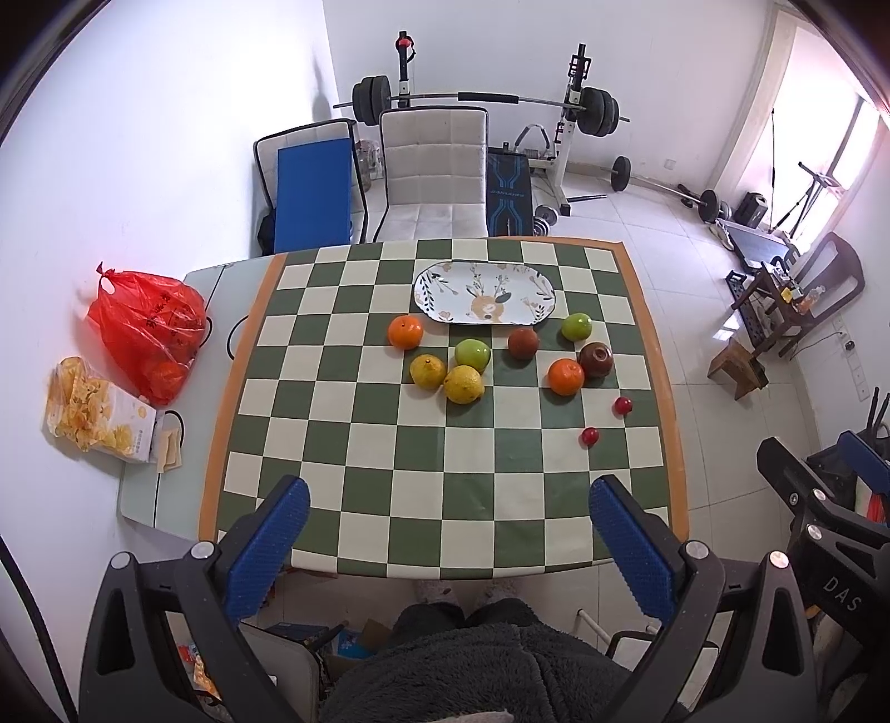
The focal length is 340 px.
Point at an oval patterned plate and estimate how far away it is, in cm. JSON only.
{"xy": [455, 292], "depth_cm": 65.6}
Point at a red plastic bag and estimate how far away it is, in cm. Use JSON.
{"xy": [171, 325], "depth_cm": 52.9}
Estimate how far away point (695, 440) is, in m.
1.217
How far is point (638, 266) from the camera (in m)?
1.674
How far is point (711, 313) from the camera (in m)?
1.537
